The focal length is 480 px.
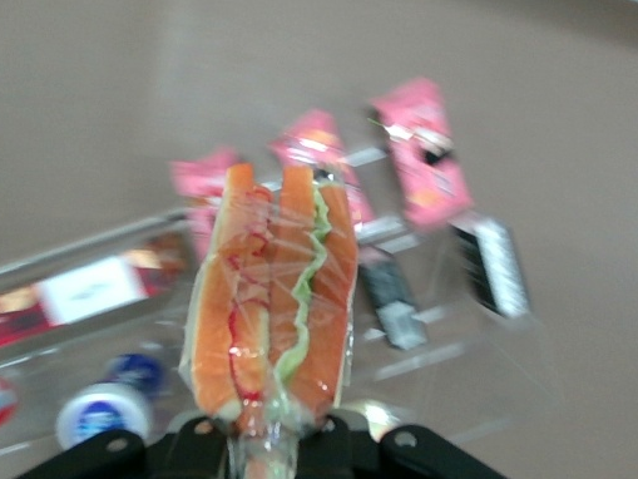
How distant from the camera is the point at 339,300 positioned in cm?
14.4

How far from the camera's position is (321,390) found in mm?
122

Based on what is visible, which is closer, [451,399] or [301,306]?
[301,306]

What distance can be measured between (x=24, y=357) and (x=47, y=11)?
35.2cm

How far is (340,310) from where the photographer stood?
0.141m

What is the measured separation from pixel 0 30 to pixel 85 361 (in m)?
0.347

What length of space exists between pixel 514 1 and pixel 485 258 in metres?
0.289

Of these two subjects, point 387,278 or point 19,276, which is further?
point 19,276

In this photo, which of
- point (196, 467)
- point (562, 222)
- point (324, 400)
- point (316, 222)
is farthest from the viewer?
point (562, 222)

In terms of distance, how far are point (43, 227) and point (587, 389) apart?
61.4cm

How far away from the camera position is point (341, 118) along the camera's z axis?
19.42 inches

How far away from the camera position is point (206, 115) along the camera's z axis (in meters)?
0.487

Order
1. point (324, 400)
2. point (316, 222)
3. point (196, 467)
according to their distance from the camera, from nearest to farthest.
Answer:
1. point (196, 467)
2. point (324, 400)
3. point (316, 222)

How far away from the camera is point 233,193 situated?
172 mm

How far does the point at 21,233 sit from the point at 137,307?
14.6 centimetres

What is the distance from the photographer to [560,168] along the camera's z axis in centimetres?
51.0

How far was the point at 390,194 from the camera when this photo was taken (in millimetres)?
505

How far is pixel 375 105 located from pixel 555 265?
10.19 inches

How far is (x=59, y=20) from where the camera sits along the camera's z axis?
468 mm

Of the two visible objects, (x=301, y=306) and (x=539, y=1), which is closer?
(x=301, y=306)

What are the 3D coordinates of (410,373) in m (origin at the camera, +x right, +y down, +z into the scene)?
(0.099, 0.145, 0.533)

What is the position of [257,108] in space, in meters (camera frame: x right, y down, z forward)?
(-0.063, -0.134, 0.488)

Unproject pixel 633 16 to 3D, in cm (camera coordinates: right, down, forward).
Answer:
(32.6, -23.0, 49.2)
